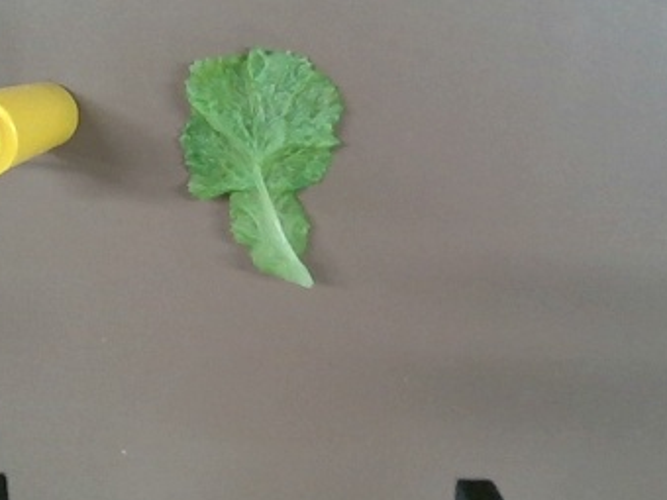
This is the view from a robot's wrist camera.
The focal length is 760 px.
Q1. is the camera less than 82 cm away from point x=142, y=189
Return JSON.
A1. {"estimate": true}

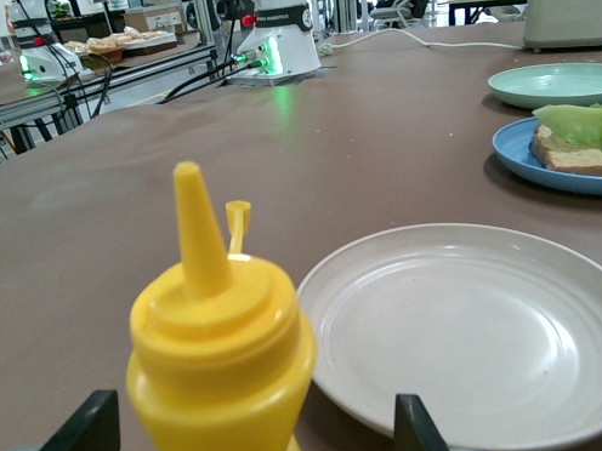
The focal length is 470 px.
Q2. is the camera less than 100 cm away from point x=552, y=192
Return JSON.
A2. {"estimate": true}

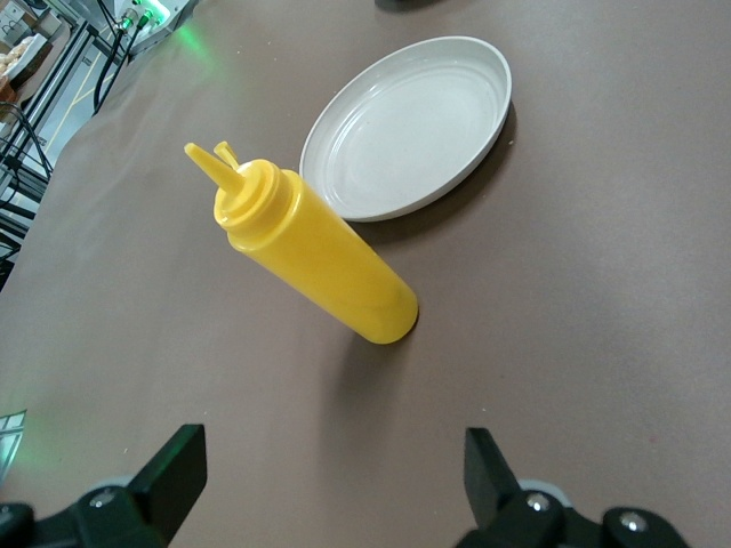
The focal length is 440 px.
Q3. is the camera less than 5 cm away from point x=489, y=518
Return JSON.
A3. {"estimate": false}

